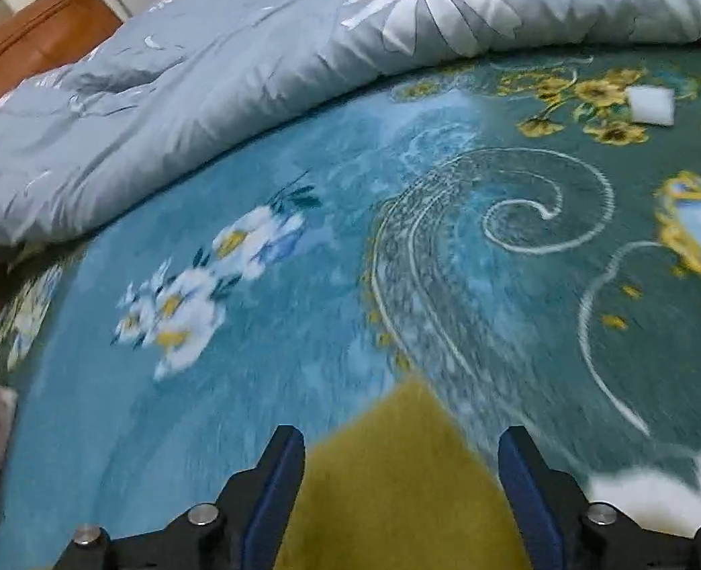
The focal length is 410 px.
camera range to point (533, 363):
0.166 m
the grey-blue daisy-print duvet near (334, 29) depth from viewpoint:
0.373 m
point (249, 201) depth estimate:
0.365 m
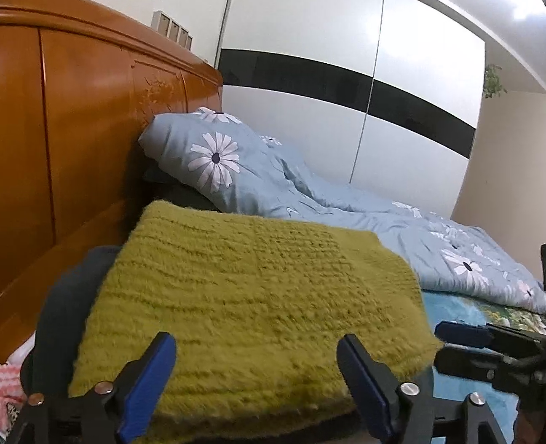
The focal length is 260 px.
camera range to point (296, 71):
1.623 m
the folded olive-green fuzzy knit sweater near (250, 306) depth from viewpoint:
0.163 m
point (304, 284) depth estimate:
0.192 m
